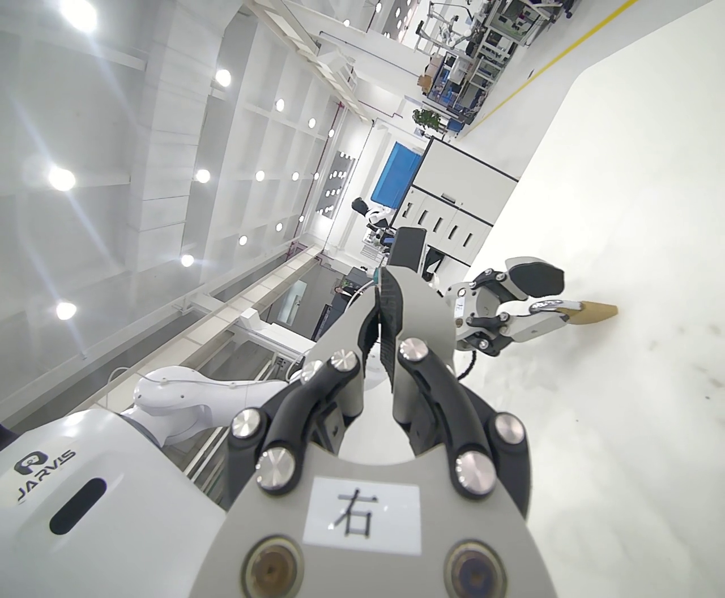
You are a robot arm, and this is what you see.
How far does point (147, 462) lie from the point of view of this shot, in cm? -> 36.7 centimeters
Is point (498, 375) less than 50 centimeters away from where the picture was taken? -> yes
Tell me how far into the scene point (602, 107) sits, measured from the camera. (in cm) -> 35.4 centimeters
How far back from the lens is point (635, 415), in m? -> 0.171 meters
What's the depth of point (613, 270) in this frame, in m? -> 0.240 meters
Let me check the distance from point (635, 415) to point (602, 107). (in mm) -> 410 millimeters
